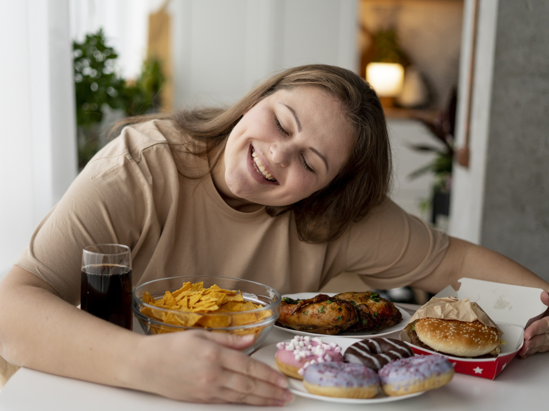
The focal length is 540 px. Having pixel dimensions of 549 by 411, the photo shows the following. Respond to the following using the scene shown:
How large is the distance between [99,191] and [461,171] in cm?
263

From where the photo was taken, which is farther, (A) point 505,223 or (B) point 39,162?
(A) point 505,223

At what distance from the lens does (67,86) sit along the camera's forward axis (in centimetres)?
203

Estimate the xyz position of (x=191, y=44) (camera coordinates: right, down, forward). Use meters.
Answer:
(-0.83, -1.60, 5.36)

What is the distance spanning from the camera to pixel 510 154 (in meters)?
2.55

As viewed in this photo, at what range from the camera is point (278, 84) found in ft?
4.52

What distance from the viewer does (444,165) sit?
3.83 m

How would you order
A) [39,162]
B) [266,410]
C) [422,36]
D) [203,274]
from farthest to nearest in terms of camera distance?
[422,36] → [39,162] → [203,274] → [266,410]

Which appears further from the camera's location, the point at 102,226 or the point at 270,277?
the point at 270,277

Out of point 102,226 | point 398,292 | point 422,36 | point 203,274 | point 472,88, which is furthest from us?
point 422,36

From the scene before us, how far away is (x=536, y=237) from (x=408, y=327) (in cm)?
178

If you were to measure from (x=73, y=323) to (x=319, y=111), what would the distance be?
2.30ft

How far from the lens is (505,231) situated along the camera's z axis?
2.63 meters

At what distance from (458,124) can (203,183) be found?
2.66 metres

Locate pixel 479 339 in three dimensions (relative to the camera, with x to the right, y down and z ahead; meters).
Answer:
(0.38, 0.25, 0.99)

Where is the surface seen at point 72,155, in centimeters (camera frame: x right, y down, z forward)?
(-80, -20, 212)

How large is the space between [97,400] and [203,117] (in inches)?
36.5

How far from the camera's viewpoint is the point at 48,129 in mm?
1889

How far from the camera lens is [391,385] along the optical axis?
826mm

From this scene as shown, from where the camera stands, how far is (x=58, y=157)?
1998 mm

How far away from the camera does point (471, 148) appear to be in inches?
118

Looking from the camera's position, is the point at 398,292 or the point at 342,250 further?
the point at 398,292

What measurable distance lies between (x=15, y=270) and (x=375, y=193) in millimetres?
934
